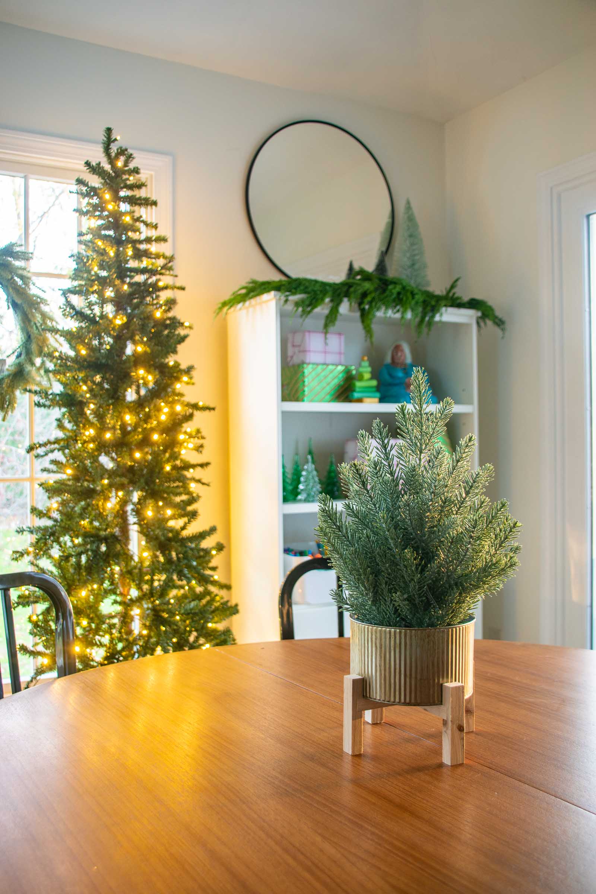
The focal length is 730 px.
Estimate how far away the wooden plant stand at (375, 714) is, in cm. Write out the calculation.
Endpoints: (342, 715), (465, 725)
Real span ≈ 14.2 cm
Span in pixels = √((465 - 342)² + (725 - 715)²) = 123 px
Depth = focal length · real span / span in pixels = 730 · 14.2 / 123 = 84.3 cm
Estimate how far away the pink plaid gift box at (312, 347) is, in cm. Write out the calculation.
Endpoints: (286, 348), (344, 348)
Real span ≈ 21.9 cm
Span in pixels = 344 - 286 = 58 px
Depth = focal length · real span / span in pixels = 730 · 21.9 / 58 = 275.6 cm
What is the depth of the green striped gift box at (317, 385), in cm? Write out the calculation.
Endpoints: (281, 382), (351, 383)
Real span ≈ 26.6 cm
Span in pixels = √((351 - 281)² + (383 - 382)²) = 70 px
Depth = focal length · real span / span in pixels = 730 · 26.6 / 70 = 277.4 cm
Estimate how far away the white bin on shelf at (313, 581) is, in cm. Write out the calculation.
Endpoints: (284, 575), (335, 575)
Real span ≈ 18.4 cm
Span in pixels = 335 - 284 = 51 px
Depth = focal length · real span / span in pixels = 730 · 18.4 / 51 = 263.4 cm
